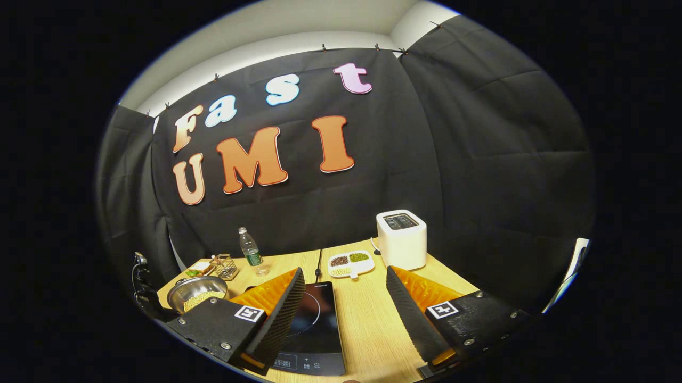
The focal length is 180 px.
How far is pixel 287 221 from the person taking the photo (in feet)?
2.80

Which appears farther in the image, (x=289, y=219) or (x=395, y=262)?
(x=289, y=219)

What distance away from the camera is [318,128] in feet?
2.60

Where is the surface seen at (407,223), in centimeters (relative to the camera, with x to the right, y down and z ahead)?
(19.5, 9.2, 47.3)

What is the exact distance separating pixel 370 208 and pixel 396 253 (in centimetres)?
46.4

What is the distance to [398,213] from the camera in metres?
0.58

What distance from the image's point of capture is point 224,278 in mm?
514

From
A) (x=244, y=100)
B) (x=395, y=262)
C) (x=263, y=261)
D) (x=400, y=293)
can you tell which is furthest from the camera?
(x=244, y=100)

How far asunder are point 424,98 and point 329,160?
0.75 m

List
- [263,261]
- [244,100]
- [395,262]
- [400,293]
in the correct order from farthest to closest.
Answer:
[244,100]
[263,261]
[395,262]
[400,293]

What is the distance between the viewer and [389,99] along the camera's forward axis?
805 mm

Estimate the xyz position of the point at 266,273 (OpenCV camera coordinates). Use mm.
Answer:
(-312, 361, 588)

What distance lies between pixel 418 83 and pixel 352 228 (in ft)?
3.65

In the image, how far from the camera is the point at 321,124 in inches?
31.11

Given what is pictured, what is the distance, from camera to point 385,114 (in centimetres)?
81.7

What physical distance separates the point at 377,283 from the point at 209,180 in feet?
3.24

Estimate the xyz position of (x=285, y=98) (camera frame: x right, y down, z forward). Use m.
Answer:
(-0.302, -0.602, 0.745)

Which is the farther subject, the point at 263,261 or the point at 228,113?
the point at 228,113

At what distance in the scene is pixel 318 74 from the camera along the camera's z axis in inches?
28.83

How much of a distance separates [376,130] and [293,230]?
0.75 metres

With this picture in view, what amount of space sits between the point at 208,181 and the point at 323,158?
67.8 cm

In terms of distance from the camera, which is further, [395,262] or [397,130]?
[397,130]

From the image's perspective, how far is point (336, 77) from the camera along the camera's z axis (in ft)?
2.46
